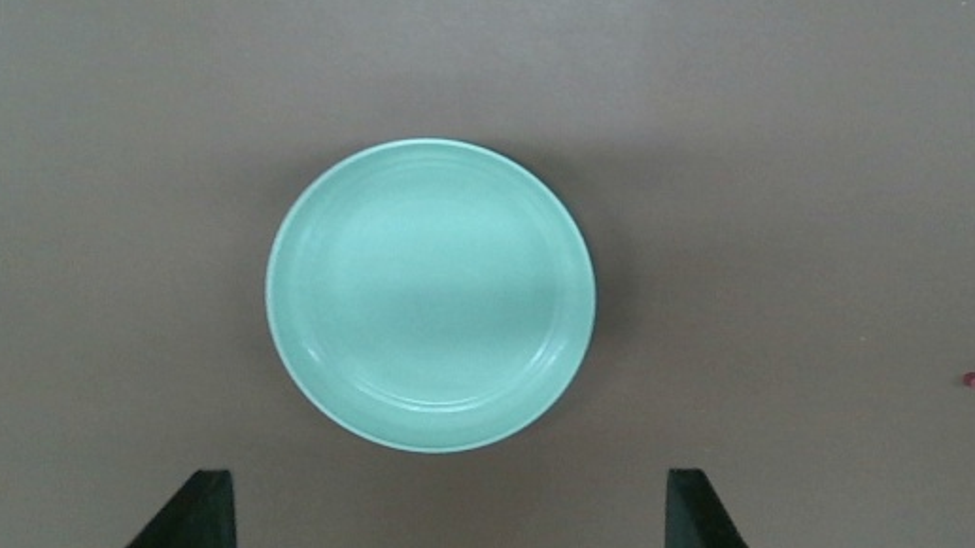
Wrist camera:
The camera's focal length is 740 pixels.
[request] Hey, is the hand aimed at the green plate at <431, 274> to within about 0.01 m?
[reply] no
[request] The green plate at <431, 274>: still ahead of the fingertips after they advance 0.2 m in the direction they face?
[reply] yes
